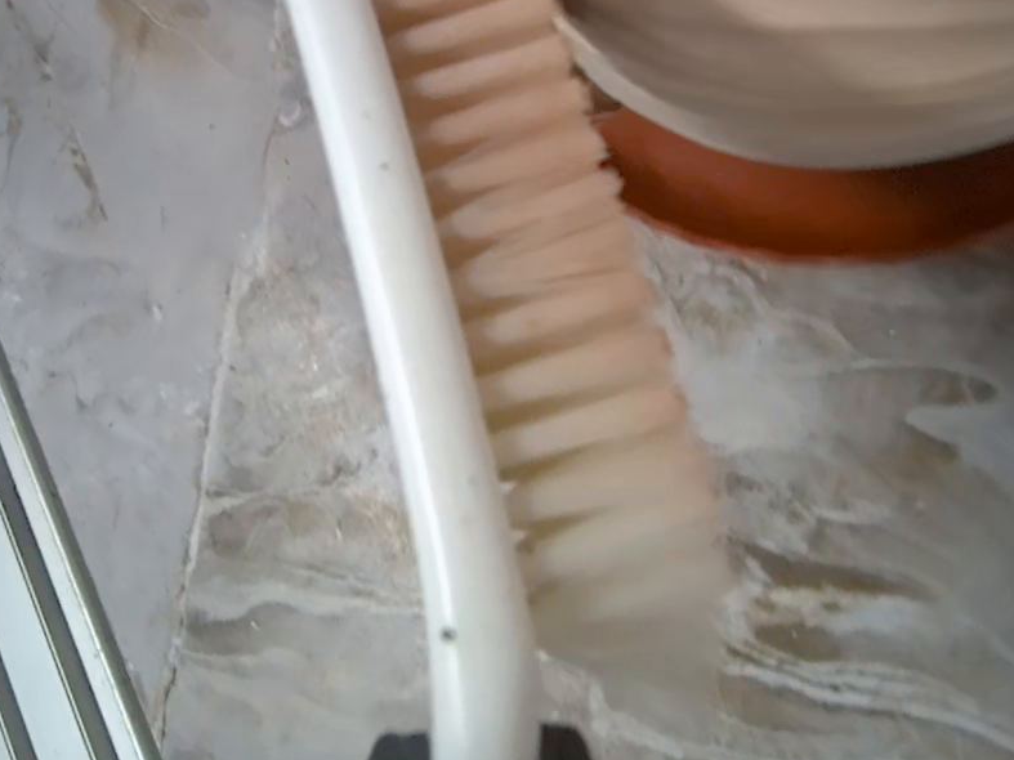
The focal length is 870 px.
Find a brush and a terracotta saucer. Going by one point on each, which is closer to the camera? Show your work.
Brush: pixel (563, 510), depth: about 8.9 cm
Terracotta saucer: pixel (762, 210), depth: about 22.3 cm
Depths: 8.9 < 22.3
Closer to the camera: brush
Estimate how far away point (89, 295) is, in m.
0.304
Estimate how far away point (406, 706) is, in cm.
25.0
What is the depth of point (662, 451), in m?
0.091
